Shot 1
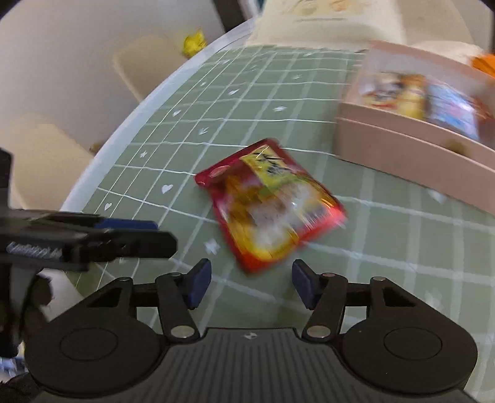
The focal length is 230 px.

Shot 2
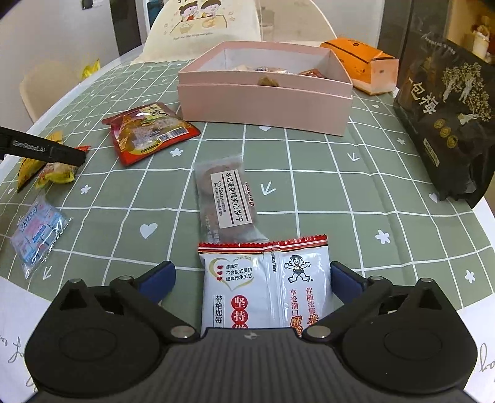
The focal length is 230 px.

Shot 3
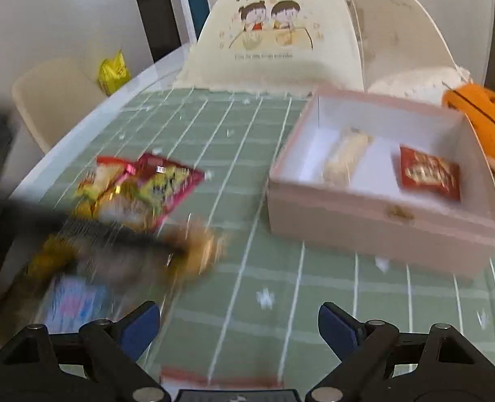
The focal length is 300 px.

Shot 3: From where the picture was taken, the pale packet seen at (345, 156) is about thirty-two centimetres away.
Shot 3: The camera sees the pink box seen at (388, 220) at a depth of twenty centimetres.
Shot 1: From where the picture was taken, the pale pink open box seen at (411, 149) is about fourteen centimetres away.
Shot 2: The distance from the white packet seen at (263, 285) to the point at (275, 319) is two centimetres.
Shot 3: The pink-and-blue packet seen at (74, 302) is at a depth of twenty-two centimetres.
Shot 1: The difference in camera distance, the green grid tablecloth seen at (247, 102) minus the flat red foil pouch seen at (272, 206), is twelve centimetres.
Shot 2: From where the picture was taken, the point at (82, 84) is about forty-seven centimetres away.
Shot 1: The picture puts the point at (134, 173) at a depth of thirty centimetres.
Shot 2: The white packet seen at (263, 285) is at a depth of thirteen centimetres.
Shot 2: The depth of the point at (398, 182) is twenty centimetres.
